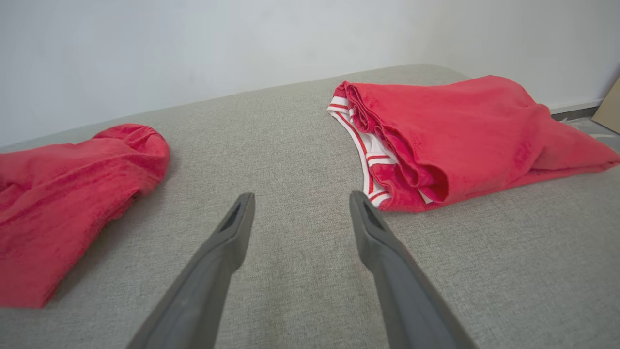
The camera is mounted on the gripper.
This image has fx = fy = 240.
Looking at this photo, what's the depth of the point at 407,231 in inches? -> Estimated at 6.6 in.
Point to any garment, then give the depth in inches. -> 58,194, 6.1 in
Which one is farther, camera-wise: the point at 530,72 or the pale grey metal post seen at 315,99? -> This image doesn't seem to have a pale grey metal post in it.
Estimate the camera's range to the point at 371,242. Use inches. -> I'd say 3.3 in.
